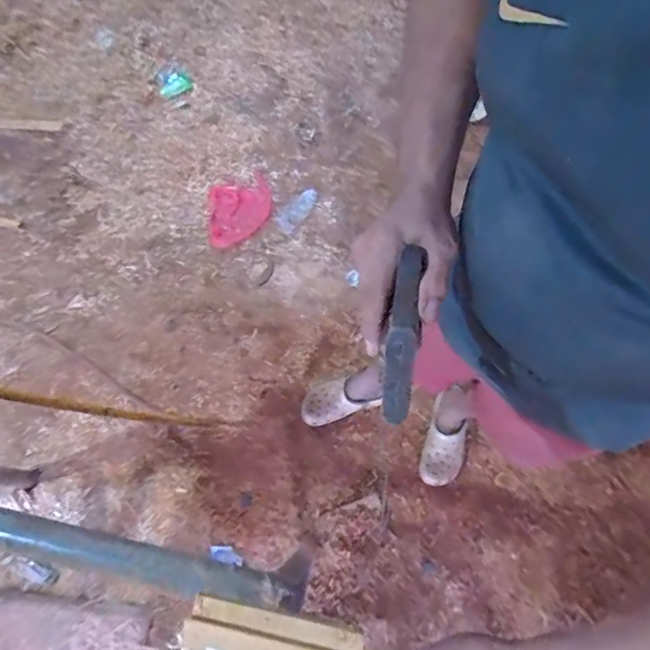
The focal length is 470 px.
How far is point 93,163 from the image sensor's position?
5.476ft

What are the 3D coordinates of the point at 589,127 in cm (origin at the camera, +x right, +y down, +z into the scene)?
(13.3, -9.9, 23.9)

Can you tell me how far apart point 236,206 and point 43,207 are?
2.240 ft

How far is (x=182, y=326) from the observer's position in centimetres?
147.6

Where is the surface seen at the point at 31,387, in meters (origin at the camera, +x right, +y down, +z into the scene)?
(-0.890, 0.190, 1.438)

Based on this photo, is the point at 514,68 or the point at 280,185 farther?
the point at 280,185

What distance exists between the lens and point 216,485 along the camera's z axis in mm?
1311

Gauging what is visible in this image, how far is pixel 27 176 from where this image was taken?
5.663 feet

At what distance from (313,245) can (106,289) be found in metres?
0.70

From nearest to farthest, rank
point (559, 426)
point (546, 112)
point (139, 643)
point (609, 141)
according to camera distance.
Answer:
point (609, 141)
point (546, 112)
point (559, 426)
point (139, 643)

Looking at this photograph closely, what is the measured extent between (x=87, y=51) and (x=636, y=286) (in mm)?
2150

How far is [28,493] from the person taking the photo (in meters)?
1.29

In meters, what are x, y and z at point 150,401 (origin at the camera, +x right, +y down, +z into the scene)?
(-0.514, 0.225, 1.395)

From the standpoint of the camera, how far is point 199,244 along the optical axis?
162.1 centimetres

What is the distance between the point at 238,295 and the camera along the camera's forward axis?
151.7 centimetres

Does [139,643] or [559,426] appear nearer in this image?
[559,426]

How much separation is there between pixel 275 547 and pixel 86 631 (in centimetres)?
49.3

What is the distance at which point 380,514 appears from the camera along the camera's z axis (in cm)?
127.6

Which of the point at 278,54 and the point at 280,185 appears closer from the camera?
the point at 280,185

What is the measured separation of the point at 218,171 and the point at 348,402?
0.96 meters

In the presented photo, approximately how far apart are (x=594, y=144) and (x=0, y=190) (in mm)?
1955

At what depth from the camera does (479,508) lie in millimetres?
1290

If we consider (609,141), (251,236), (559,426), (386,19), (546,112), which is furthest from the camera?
(386,19)
